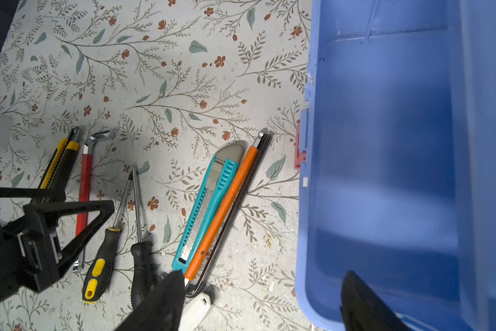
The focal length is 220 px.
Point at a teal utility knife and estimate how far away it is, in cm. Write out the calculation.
Pixel: (227, 157)
Opposite edges: (194, 201), (216, 211)
Size in pixels = √((216 − 194)² + (211 − 201)²) = 24 px
Real size ≈ 2.9 cm
Depth = focal length × real size / size in pixels = 220 × 2.9 / 24 = 26.6 cm
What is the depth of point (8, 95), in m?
0.41
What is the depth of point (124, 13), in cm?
36.3
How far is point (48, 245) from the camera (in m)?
0.18
